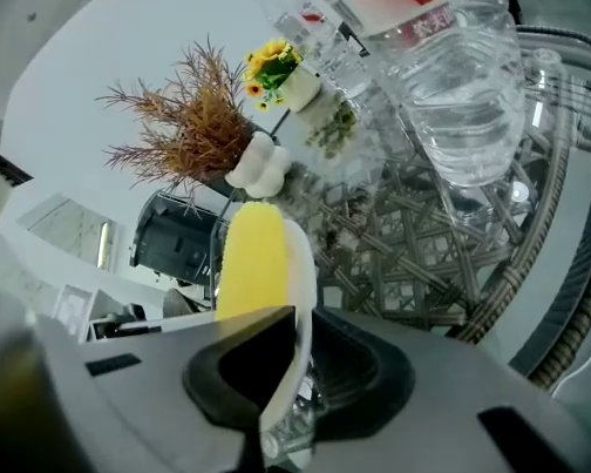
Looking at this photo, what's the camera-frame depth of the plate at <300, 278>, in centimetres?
11.6 centimetres.

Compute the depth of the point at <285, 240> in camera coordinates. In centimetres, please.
12.5 centimetres.

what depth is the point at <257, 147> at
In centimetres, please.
24.4 centimetres.

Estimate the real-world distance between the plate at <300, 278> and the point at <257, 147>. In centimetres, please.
21.5 centimetres.

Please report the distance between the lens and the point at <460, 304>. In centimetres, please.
8.0 centimetres.

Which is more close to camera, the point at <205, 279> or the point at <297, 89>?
The point at <297, 89>.

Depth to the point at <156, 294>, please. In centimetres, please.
135.6 centimetres.

